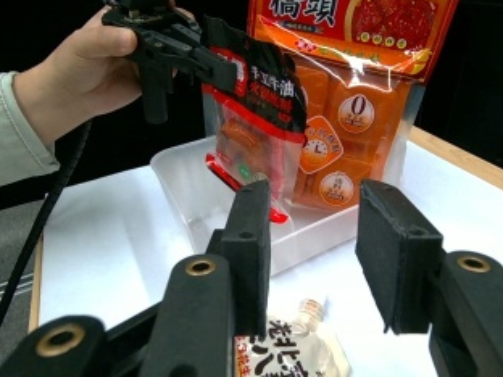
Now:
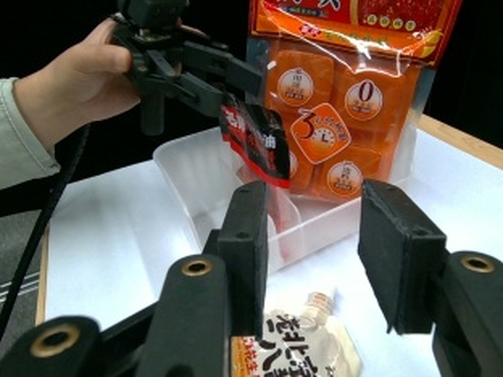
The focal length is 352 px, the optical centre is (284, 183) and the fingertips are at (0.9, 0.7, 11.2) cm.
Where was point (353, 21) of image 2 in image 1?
[347, 38]
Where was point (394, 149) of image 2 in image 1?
[384, 161]
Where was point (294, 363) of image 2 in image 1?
[285, 368]
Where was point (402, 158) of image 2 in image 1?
[392, 170]
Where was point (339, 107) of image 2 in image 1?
[332, 119]
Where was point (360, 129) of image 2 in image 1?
[352, 141]
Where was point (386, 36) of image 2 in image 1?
[378, 53]
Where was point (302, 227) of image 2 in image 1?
[295, 235]
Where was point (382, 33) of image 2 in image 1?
[375, 50]
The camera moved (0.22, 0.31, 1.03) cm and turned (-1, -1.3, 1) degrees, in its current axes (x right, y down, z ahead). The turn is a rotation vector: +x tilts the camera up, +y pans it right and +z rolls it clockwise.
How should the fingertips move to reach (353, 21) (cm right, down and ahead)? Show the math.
Match in image 1: (347, 38)
Lens distortion: small
With the camera's turn undone = (347, 38) rotated by (1, 1.3, -1) degrees = (353, 29)
Parallax in y = 29 - 21 = 8 px, too small to triangulate
Depth: about 32.3 cm
Right of the camera: about 6.4 cm
Down from the camera: about -15.0 cm
From the fingertips = (right, down, depth) - fingertips = (6.4, -15.0, 32.3) - (0.9, 0.7, 11.2) = (5.5, -15.7, 21.1) cm
Would the fingertips close on that exact spot? no
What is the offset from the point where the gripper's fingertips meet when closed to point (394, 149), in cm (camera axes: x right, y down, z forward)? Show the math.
Match in image 1: (384, 161)
Lens distortion: small
With the camera's turn undone = (384, 161) rotated by (1, 1.3, -1) degrees = (392, 153)
Parallax in y = 153 - 149 = 4 px, too small to triangulate
Depth: about 34.8 cm
Right of the camera = (x - centre x) * depth / focal length = (394 - 284) * 34.8 / 352 = 10.9 cm
Down from the camera = (y - centre y) * depth / focal length = (149 - 183) * 34.8 / 352 = -3.4 cm
From the fingertips = (right, down, depth) - fingertips = (10.9, -3.4, 34.8) - (0.9, 0.7, 11.2) = (10.0, -4.1, 23.6) cm
Would the fingertips close on that exact spot? no
